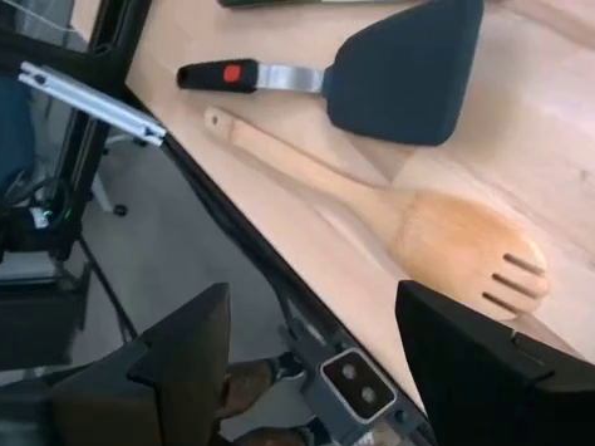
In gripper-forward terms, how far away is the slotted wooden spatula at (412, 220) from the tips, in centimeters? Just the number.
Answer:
14.3
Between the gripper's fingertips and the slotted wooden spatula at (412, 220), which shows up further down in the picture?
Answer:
the gripper's fingertips
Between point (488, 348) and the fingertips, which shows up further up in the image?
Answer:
the fingertips
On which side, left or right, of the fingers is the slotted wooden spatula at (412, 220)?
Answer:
right
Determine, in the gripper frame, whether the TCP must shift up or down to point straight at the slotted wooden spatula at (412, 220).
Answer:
down
